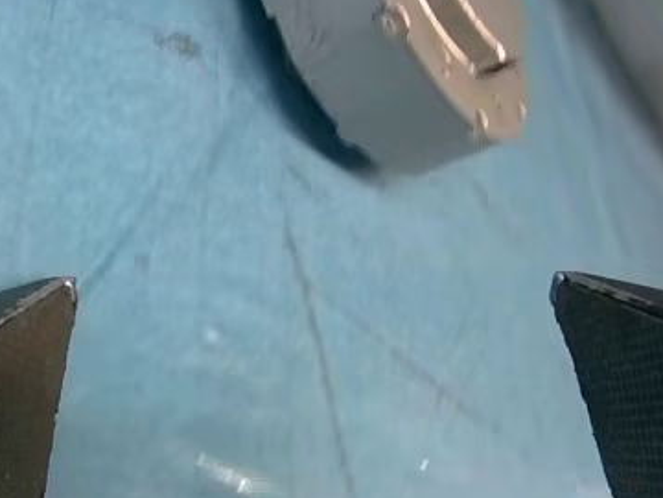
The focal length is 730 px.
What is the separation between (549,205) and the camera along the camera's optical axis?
29.0 centimetres

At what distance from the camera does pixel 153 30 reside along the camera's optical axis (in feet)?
0.423

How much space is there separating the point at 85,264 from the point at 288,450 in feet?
0.166

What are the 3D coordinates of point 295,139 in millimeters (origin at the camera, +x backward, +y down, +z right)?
(-155, -24, -8)

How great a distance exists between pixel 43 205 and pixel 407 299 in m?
0.099

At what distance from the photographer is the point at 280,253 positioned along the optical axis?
141 millimetres

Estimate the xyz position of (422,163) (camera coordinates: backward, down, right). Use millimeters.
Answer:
(-170, -20, 21)

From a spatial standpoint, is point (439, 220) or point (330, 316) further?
point (439, 220)

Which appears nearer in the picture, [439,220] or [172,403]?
[172,403]

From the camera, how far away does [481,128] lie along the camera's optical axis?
0.515ft

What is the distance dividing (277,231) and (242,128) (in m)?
0.021

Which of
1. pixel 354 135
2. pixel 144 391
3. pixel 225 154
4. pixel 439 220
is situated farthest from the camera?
pixel 439 220

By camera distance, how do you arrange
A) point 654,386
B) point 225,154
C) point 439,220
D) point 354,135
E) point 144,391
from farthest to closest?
point 439,220, point 354,135, point 225,154, point 144,391, point 654,386

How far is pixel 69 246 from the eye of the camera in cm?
10.3

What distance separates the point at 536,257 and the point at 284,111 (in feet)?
0.447

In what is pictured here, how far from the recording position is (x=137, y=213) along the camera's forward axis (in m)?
0.114

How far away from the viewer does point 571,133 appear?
34.9 centimetres

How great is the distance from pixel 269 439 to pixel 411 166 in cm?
7.5

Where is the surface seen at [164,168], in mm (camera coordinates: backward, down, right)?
(-121, -14, -29)

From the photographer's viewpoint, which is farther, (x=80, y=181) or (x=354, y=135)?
(x=354, y=135)

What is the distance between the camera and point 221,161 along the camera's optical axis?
13.3 cm

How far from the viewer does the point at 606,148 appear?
38.5cm
